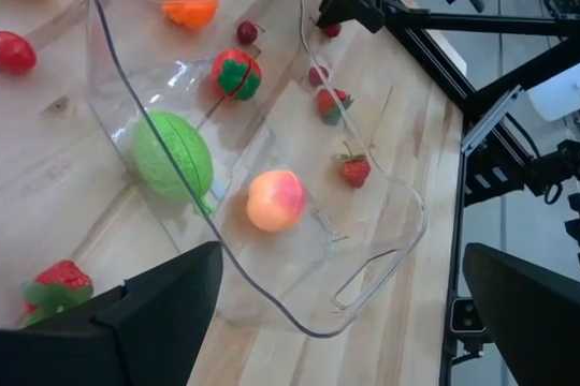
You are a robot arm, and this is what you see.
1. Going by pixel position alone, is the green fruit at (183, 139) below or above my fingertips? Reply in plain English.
The green fruit at (183, 139) appears above the fingertips in the photo.
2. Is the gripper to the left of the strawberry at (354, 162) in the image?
Yes.
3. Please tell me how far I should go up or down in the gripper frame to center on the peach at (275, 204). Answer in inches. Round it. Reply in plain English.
The TCP, moving up or down in the gripper's own frame to center on the peach at (275, 204), needs to go 2 inches down.
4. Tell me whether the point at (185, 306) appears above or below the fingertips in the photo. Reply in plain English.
The point at (185, 306) appears below the fingertips in the photo.
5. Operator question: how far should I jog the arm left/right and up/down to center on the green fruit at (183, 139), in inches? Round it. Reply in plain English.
4 inches left and 0 inches up, then it's aligned.
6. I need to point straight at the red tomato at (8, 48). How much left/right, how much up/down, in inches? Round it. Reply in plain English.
Move the gripper 8 inches left and 3 inches up.
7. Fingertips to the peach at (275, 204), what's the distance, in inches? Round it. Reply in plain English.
My estimate: 7 inches.
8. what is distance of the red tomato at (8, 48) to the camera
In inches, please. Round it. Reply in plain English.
Approximately 9 inches.
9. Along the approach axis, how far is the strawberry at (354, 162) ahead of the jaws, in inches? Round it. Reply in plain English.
Estimated 12 inches.
